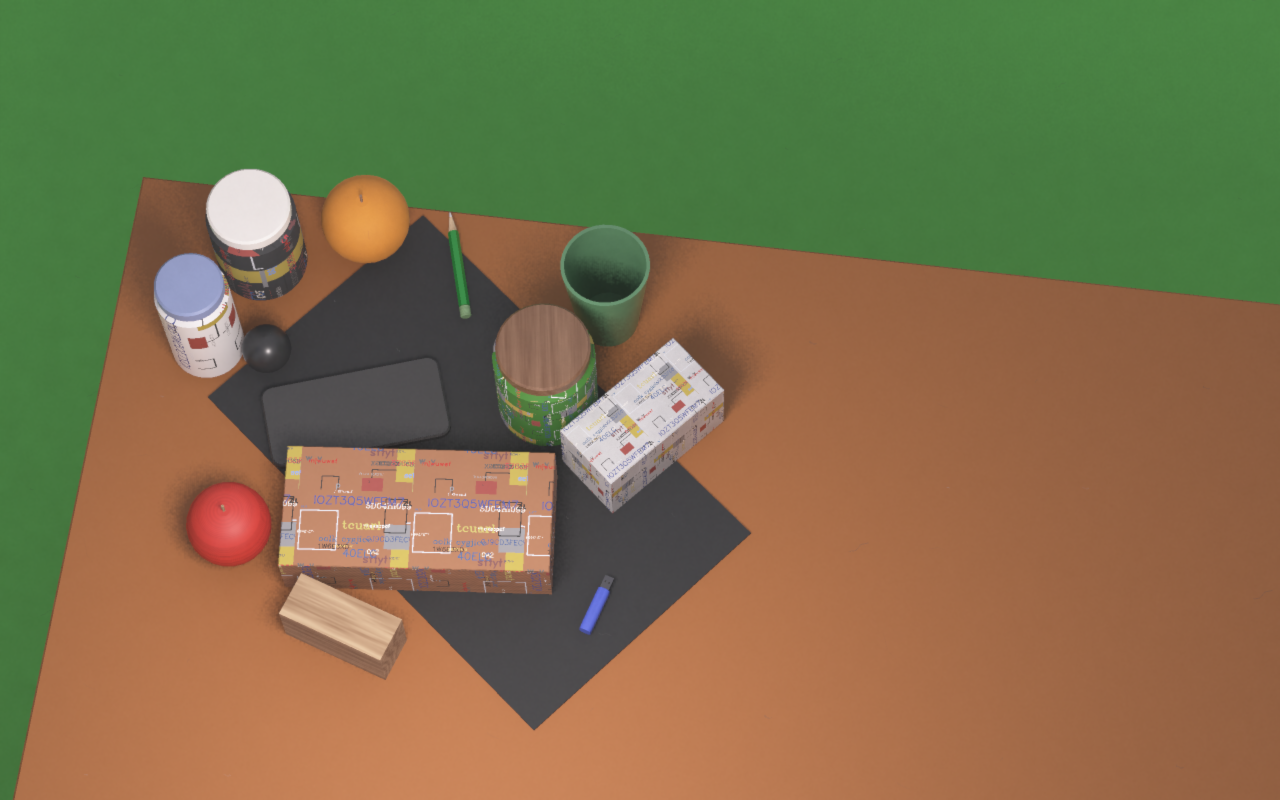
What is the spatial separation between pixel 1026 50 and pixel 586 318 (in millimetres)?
1041

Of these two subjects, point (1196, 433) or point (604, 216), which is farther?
point (604, 216)

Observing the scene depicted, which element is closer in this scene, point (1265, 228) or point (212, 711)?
point (212, 711)

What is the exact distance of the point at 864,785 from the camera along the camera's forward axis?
2.731 metres

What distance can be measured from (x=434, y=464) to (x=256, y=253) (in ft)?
0.784

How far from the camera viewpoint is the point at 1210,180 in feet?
11.899

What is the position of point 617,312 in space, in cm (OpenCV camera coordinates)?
(-1.9, -7.4, 279.9)

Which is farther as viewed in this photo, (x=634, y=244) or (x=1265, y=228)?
(x=1265, y=228)

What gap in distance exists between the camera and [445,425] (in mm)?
2848

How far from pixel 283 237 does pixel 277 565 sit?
0.920ft

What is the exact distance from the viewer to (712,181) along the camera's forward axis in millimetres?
3634

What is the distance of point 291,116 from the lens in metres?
3.672

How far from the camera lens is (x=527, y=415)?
278.4 cm

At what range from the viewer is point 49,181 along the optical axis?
3645mm

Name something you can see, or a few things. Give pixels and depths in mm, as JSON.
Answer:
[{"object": "pencil", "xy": [458, 270], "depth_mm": 2904}, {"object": "jar", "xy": [256, 234], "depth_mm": 2803}]

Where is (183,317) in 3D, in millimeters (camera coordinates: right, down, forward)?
(-382, -69, 2761)

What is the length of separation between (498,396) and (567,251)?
137 mm

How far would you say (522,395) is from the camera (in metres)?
2.753
